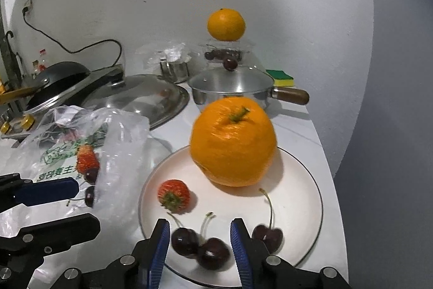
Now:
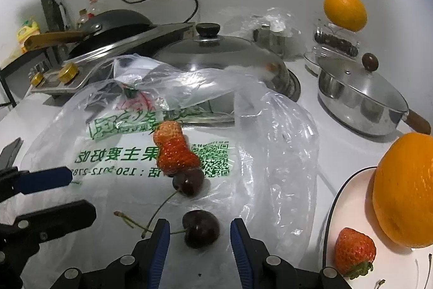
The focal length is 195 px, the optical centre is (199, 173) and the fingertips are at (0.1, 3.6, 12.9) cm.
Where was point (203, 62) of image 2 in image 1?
[115, 99]
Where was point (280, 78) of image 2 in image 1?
[169, 99]
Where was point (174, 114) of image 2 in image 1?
[90, 140]
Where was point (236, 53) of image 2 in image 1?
[137, 88]
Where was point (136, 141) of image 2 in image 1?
[71, 161]
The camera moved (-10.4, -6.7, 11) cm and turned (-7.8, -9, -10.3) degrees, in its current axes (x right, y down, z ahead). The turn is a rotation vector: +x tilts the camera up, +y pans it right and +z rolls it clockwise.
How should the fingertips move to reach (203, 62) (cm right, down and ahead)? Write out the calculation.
Match in image 1: (115, 99)
Lens distortion: too large to triangulate
Depth ≈ 24.9 cm
Right of the camera ≈ 0.5 cm
Down from the camera ≈ -16.0 cm
Offset = (right, down, depth) - fingertips = (0.5, -16.0, 24.9) - (0.1, 3.6, 12.9) = (0.4, -19.6, 12.0) cm
Between the fingers? no
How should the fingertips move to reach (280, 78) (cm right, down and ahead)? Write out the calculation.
Match in image 1: (169, 99)
Lens distortion: too large to triangulate
Depth ≈ 26.7 cm
Right of the camera ≈ 13.0 cm
Down from the camera ≈ -15.2 cm
Offset = (right, down, depth) - fingertips = (13.0, -15.2, 26.7) - (0.1, 3.6, 12.9) = (12.9, -18.8, 13.8) cm
Between the fingers? no
